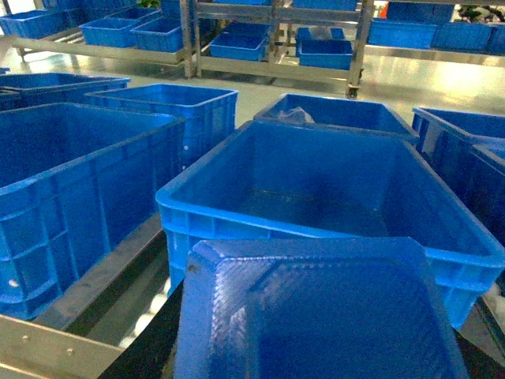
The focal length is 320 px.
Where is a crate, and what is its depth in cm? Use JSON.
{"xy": [207, 108], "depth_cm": 85.7}
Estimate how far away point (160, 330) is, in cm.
7.7
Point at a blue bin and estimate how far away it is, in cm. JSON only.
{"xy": [367, 118], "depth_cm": 104.7}
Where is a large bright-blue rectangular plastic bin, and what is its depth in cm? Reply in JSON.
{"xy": [278, 299], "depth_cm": 7.4}
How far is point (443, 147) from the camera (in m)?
0.773
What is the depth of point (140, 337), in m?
0.077
